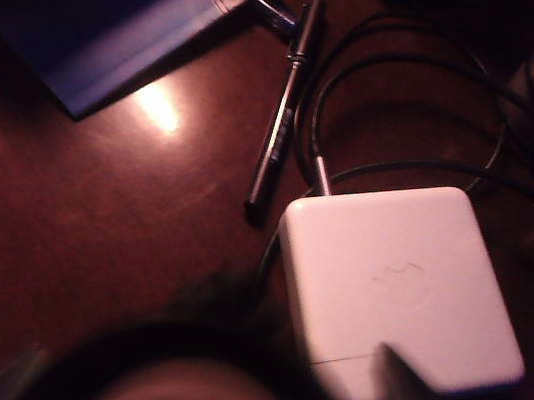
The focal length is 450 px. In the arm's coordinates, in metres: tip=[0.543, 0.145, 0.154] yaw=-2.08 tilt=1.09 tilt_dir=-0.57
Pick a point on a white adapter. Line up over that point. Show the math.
White adapter: at (391, 266)
Spot straight below the gripper: (201, 394)
Gap right in the picture ≈ 0.068 m
Gap up in the picture ≈ 0.044 m
Picture right, in the arm's axes = (cos(yaw), sin(yaw)) = (cos(-2.08), sin(-2.08)) = (-0.487, -0.873)
Picture up, in the arm's axes = (-sin(yaw), cos(yaw)) = (0.873, -0.487)
Move = gap right * picture right + gap up * picture up = 0.068 * (-0.487, -0.873) + 0.044 * (0.873, -0.487) = (0.005, -0.081) m
New position = tip + move = (0.543, 0.145) + (0.005, -0.081) = (0.548, 0.064) m
Distance to move = sqrt(0.005^2 + (-0.081)^2) = 0.081 m
Lined up already (within 0.02 m)? 0.081 >= 0.02, so no
